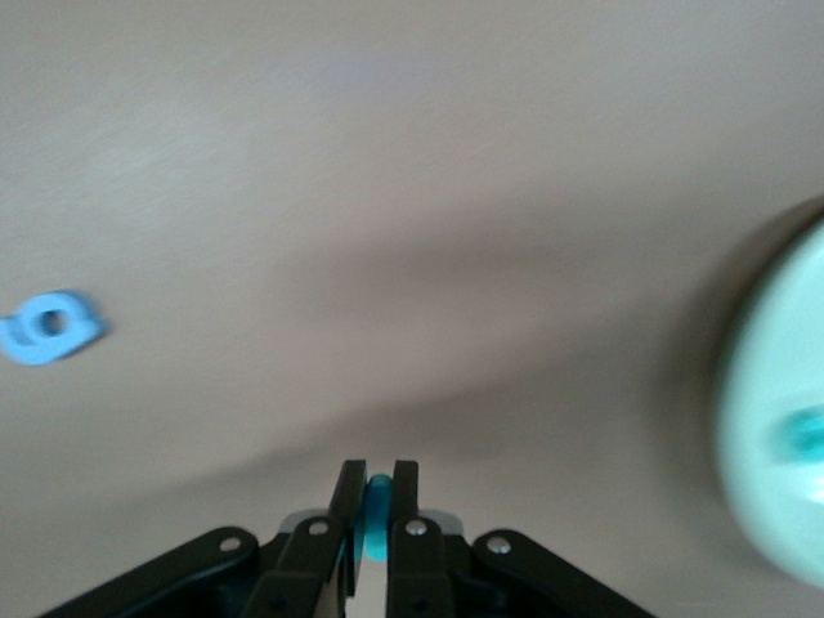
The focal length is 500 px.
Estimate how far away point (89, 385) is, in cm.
20.5
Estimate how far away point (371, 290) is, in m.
0.208
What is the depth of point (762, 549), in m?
0.249
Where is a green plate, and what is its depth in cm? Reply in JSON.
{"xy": [760, 426], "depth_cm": 22.5}
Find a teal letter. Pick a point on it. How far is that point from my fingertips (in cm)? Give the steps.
Where the fingertips would meet: pixel (382, 492), depth ≈ 16.4 cm
Teal letter: pixel (377, 515), depth ≈ 15.0 cm
Ahead = object depth − fingertip depth = 15.0 − 16.4 = -1.4 cm
Right of the fingertips ≈ -0.1 cm
Down from the fingertips ≈ 0.2 cm
Total distance = √(ahead² + right² + down²) = √((-1.4)² + (-0.1)² + 0.2²) = 1.4 cm
